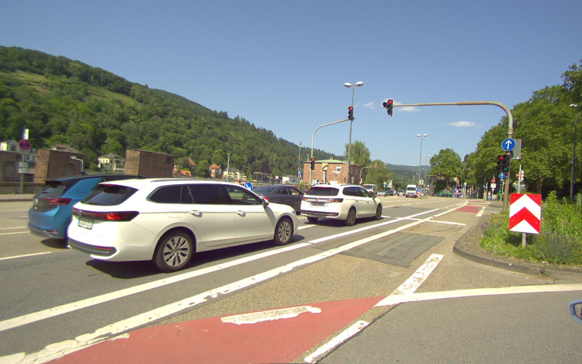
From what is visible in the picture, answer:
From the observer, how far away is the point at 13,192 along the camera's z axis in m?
17.4

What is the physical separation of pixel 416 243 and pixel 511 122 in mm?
70674

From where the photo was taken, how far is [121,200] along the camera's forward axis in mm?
4385

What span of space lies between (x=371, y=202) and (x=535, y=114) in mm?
64532

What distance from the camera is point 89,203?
4.55 meters

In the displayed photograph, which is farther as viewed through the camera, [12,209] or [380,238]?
[12,209]

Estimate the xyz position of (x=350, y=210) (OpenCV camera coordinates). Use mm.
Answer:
(2121, 931, 11091)

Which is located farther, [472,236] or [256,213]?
[472,236]

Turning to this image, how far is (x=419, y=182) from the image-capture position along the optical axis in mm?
54482

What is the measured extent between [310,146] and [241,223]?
15.8m

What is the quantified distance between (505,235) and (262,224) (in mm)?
5357

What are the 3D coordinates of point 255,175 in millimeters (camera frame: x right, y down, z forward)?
(-4589, -1069, 36742)

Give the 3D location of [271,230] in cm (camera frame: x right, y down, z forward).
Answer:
(-49, 103, 682)

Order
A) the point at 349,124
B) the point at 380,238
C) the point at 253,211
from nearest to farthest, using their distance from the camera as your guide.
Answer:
1. the point at 253,211
2. the point at 380,238
3. the point at 349,124

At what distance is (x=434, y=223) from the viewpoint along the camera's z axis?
1172 cm

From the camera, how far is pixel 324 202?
10.4 meters

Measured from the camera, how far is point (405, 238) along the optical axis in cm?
807

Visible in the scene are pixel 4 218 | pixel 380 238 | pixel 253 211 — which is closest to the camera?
pixel 253 211

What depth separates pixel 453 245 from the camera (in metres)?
6.80

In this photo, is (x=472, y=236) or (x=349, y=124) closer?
(x=472, y=236)

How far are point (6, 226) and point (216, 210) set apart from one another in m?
7.19

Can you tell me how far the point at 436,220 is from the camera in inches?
501

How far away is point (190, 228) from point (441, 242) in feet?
20.6
